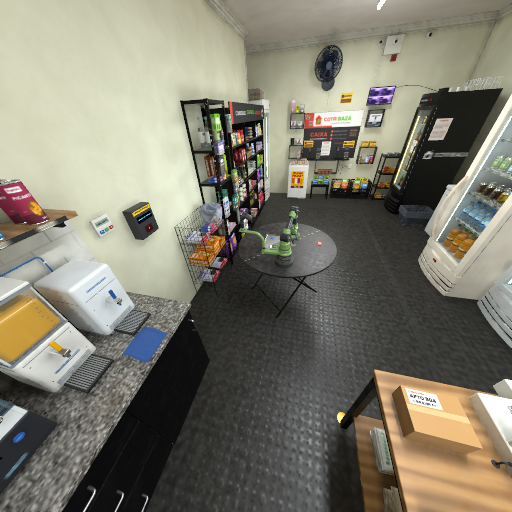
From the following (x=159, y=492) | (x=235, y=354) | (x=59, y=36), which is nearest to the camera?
(x=59, y=36)

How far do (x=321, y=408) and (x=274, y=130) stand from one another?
5427 mm

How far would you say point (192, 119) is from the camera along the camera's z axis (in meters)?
2.11

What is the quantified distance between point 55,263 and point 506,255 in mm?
3636

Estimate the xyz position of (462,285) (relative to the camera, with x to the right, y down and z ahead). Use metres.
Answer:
(2.334, 0.333, 2.154)

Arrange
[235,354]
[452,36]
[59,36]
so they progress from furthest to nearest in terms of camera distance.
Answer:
[452,36] > [235,354] > [59,36]

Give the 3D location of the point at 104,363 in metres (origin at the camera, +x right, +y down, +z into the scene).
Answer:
(-0.764, 0.542, 0.962)

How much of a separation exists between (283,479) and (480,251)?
262.3 centimetres

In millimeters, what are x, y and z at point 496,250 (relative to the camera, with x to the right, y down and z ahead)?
(2343, -54, 1857)

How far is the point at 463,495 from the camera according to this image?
24.68 inches

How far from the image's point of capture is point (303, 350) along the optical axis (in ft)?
6.17

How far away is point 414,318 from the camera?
2.10 meters

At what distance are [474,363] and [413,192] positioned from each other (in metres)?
3.23

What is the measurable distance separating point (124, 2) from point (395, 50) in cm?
461.9

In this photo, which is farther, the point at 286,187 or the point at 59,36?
the point at 286,187

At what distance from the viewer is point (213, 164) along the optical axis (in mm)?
2349

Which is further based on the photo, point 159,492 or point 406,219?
point 406,219

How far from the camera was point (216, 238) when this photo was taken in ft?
7.77

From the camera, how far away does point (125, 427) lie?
34.41 inches

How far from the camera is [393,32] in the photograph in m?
3.45

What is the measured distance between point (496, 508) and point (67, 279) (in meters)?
1.86

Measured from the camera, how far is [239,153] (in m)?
2.90

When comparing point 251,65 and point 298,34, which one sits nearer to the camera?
point 298,34
